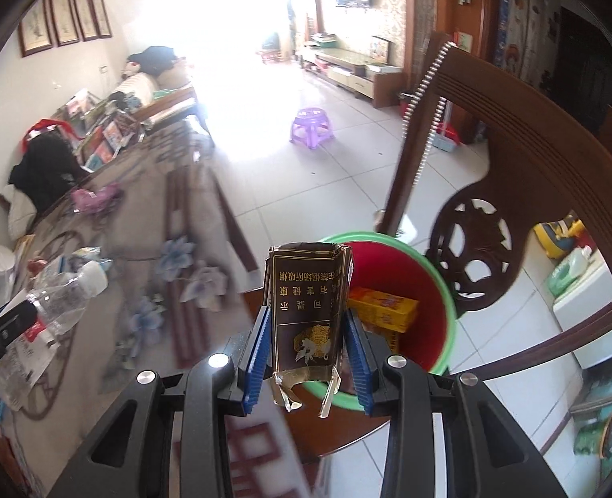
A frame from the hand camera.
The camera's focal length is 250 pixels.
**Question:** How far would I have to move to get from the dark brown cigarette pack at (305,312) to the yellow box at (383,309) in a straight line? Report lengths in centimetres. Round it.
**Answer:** 29 centimetres

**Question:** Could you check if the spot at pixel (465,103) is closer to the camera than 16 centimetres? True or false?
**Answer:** false

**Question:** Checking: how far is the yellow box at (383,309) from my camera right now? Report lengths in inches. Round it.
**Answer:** 15 inches

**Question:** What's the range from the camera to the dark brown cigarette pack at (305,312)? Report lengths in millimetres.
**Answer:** 119 millimetres

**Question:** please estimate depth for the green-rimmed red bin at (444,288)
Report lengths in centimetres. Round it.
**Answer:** 31 centimetres

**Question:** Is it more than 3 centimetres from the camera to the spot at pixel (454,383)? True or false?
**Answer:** true

